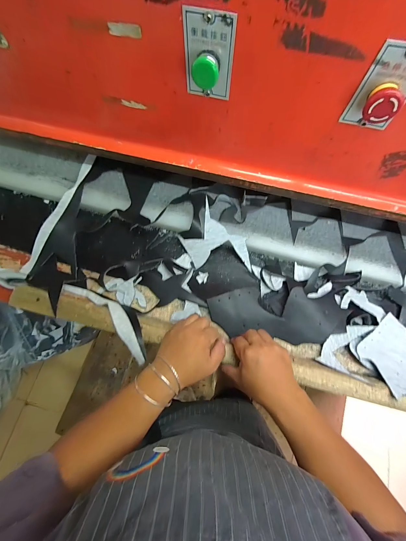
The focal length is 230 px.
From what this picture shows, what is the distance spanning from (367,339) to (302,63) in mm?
440

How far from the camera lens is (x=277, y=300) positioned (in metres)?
0.465

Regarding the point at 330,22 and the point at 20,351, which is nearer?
the point at 330,22

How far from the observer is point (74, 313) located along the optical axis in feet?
1.326

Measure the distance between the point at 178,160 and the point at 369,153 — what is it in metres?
0.318

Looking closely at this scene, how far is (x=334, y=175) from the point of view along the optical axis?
0.408 m

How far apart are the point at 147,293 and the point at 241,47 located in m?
0.392

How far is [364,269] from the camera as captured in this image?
45.3cm

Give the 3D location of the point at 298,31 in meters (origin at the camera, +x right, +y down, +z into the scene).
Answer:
(0.100, -0.251, 0.243)

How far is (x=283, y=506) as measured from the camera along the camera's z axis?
0.196 meters

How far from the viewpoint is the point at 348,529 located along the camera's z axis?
188 millimetres

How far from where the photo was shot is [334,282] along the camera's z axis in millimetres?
470

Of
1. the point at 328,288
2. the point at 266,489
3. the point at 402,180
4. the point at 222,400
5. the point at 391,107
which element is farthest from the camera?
the point at 222,400

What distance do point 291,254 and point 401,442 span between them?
58.85 inches

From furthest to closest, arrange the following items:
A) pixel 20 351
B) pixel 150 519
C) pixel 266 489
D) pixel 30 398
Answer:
pixel 30 398
pixel 20 351
pixel 266 489
pixel 150 519

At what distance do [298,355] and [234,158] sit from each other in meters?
0.382

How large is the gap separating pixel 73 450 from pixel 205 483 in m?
0.177

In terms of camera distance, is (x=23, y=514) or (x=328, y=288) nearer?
(x=23, y=514)

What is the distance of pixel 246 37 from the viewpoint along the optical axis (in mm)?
259

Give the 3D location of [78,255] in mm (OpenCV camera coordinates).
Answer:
(-259, -31, 482)

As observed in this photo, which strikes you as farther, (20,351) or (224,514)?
(20,351)

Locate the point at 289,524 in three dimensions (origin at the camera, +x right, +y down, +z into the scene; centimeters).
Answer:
(6.9, 20.2, 18.3)

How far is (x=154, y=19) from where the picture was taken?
0.264m
